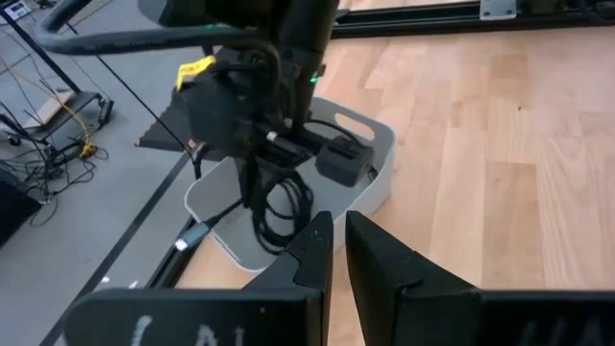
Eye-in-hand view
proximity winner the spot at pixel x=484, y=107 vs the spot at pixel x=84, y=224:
spot at pixel x=484, y=107
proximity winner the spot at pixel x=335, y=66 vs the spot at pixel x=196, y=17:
spot at pixel x=196, y=17
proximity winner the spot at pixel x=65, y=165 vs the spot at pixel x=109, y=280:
spot at pixel x=109, y=280
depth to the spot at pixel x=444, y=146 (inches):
15.0
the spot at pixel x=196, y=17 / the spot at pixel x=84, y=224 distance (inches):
80.0
